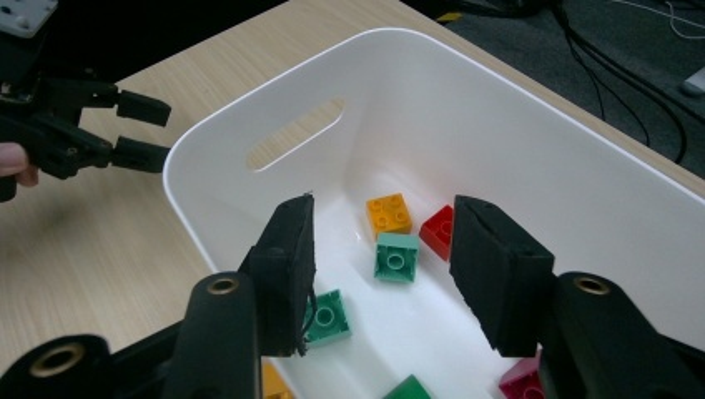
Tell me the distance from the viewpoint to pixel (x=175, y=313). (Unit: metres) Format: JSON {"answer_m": 0.288}
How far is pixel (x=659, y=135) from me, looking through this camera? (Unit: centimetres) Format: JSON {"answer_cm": 119.6}
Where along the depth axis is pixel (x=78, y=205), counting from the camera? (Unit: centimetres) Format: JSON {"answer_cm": 34.4}
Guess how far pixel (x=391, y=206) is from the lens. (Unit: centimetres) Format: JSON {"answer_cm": 30.1}
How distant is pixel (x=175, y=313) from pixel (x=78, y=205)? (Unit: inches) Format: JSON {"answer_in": 6.2}
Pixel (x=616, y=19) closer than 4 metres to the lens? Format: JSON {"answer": true}
